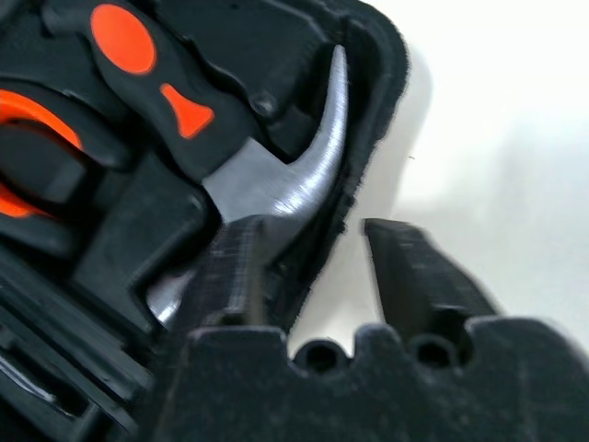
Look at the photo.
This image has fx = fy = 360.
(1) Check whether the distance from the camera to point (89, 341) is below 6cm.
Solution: No
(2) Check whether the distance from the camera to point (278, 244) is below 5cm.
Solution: No
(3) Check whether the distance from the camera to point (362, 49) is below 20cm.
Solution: Yes
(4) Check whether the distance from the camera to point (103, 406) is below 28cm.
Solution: Yes
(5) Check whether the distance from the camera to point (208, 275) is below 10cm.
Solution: Yes
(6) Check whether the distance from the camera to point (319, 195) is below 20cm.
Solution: Yes
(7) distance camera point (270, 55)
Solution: Roughly 12.8cm
